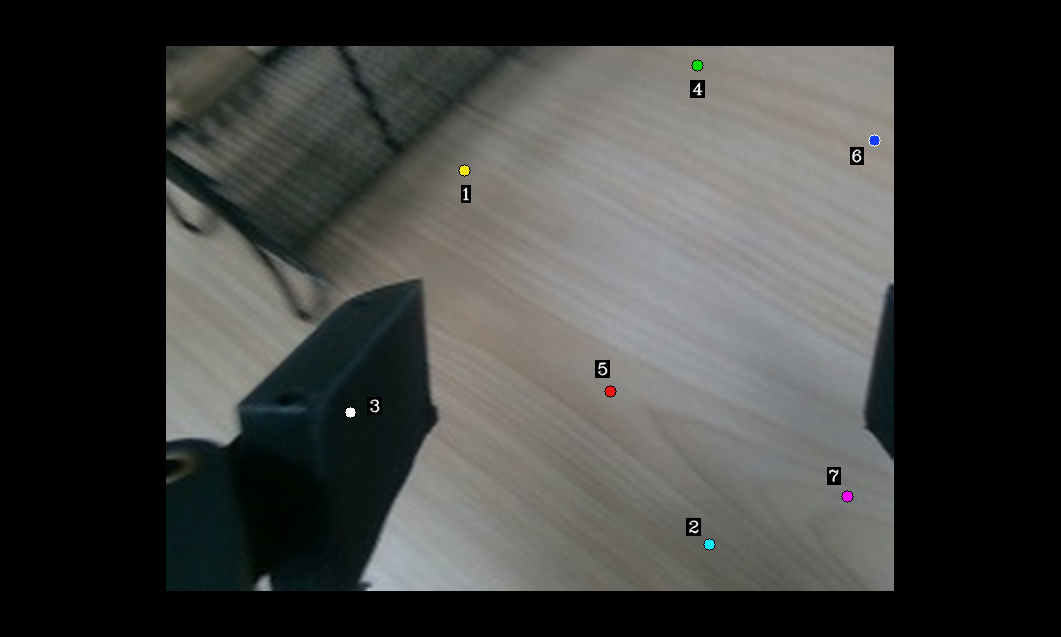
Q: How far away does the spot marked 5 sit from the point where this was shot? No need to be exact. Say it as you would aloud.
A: Eighteen centimetres
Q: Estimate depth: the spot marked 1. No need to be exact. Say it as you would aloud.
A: Twenty-three centimetres
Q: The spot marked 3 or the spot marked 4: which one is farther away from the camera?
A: The spot marked 4
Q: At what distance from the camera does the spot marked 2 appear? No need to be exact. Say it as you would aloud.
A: Sixteen centimetres
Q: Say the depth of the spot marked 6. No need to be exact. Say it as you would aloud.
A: Twenty centimetres
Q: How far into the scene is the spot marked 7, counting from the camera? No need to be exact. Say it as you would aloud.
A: Sixteen centimetres
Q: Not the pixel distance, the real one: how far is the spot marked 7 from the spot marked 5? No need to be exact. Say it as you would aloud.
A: Seven centimetres
